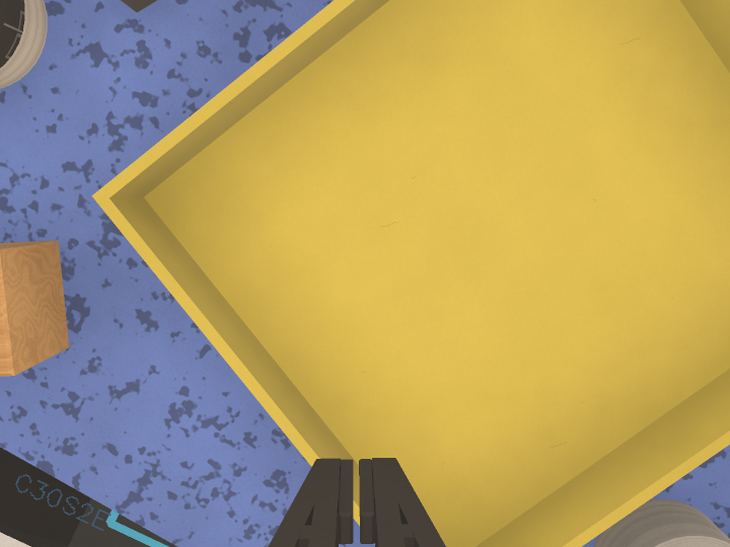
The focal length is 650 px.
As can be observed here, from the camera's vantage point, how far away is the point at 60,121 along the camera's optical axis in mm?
232

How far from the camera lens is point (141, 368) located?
0.243 meters

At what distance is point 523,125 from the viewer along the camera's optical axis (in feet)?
0.747

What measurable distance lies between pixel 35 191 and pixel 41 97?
0.033 m

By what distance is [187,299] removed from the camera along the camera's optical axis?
0.206 meters

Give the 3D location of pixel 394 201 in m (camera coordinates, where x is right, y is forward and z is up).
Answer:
(0.011, 0.232, 0.026)

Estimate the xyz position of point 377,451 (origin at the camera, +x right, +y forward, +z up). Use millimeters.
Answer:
(5, 243, -66)

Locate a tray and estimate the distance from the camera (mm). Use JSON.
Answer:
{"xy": [467, 249], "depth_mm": 234}

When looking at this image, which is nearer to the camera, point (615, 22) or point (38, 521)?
point (615, 22)

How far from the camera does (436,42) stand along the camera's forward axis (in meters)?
0.225

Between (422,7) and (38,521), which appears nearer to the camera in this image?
(422,7)

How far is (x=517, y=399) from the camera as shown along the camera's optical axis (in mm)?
240

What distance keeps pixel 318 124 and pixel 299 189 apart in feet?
0.078

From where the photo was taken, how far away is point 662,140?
228mm

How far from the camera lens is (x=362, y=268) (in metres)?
0.235

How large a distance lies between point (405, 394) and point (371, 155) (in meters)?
0.088
